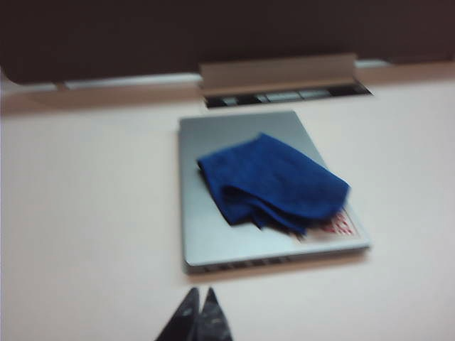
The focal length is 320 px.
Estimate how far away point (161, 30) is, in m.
0.68
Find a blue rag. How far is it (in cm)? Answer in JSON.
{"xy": [263, 182], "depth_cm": 42.9}
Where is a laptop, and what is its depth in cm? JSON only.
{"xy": [215, 245], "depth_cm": 38.9}
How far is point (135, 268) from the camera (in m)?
0.39
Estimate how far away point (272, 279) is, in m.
0.38
